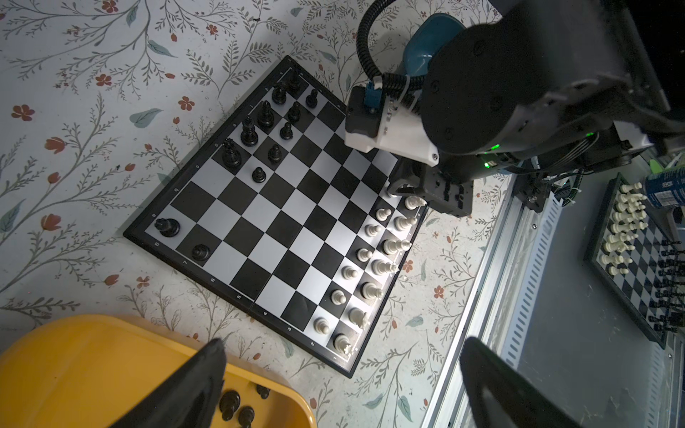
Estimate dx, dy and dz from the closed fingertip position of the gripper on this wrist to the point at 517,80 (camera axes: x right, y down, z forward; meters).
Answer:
(0.076, -0.104, 0.009)

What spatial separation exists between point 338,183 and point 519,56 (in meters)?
0.236

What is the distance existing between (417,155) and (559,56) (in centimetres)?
12.8

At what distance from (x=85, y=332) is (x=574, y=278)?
2.388ft

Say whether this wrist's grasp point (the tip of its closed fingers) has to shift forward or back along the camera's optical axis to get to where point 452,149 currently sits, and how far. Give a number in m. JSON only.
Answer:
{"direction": "forward", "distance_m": 0.039}

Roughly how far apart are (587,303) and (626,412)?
0.194 meters

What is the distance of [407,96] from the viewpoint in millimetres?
202

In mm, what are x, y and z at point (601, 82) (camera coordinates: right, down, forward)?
(110, -52, 102)

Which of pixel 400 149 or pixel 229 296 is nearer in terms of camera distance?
pixel 400 149

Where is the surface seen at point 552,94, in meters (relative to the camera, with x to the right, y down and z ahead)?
(0.086, -0.045, 0.098)

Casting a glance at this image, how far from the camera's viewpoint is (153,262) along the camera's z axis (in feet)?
0.834

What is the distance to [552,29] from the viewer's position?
9.3 cm

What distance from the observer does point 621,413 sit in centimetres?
44.4

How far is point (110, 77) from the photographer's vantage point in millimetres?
270

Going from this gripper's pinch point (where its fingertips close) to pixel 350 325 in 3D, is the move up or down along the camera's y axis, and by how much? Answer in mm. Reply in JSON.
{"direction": "down", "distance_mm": 78}

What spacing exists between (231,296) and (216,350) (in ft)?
0.620

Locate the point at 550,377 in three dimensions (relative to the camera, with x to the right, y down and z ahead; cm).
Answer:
(35.1, 25.8, 40.5)

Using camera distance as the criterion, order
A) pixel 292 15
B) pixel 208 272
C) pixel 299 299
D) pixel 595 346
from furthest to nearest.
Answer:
pixel 595 346
pixel 292 15
pixel 299 299
pixel 208 272

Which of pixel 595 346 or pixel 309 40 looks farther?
pixel 595 346

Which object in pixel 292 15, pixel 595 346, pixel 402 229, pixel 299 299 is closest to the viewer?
pixel 299 299

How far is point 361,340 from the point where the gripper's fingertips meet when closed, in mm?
227

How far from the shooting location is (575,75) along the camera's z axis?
92 mm

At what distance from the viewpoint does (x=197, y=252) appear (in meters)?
0.253

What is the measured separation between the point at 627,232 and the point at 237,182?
0.760 m

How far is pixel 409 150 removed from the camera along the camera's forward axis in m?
0.219

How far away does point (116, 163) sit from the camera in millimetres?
258

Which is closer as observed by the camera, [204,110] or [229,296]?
[229,296]
